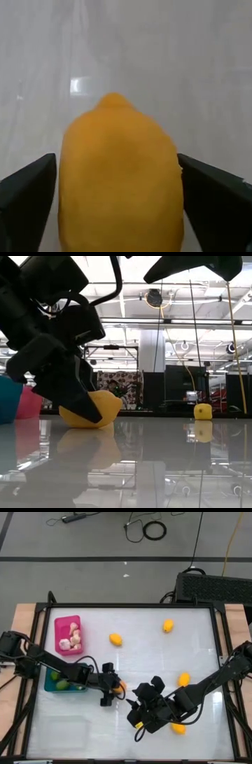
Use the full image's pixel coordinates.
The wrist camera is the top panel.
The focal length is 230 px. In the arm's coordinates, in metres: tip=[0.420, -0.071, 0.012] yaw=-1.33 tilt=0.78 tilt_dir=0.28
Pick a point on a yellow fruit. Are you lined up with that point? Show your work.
Yellow fruit: at (120, 185)
Spot straight below the gripper: (114, 167)
Offset right in the picture ≈ 0.001 m
Offset up in the picture ≈ -0.015 m
Picture right, in the arm's axes = (cos(yaw), sin(yaw)) = (cos(-1.33), sin(-1.33)) = (0.238, -0.971)
Picture up, in the arm's axes = (-sin(yaw), cos(yaw)) = (0.971, 0.238)
Move = offset right × picture right + offset up × picture up = 0.001 × (0.238, -0.971) + (-0.015) × (0.971, 0.238) = (-0.014, -0.005) m
Target = tip + move = (0.420, -0.071) + (-0.014, -0.005) = (0.406, -0.076) m
Length of the move = √((-0.014)² + (-0.005)²) = 0.015 m
Lined up (within 0.02 m)? 0.015 < 0.02, so yes
